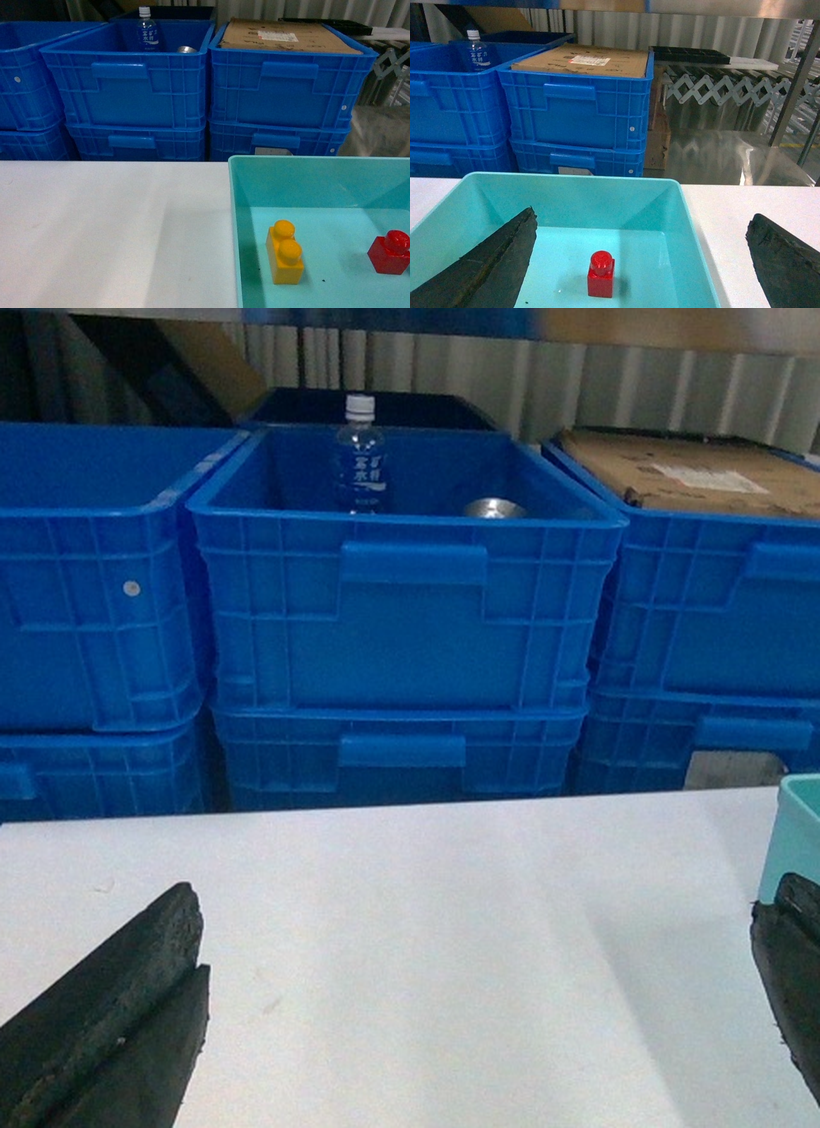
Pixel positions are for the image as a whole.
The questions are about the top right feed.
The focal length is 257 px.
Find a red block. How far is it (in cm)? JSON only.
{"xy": [600, 274], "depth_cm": 30.6}
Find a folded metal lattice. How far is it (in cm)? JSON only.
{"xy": [718, 86], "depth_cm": 140.6}
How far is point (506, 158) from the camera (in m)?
0.609
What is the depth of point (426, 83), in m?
0.487
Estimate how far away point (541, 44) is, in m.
0.851
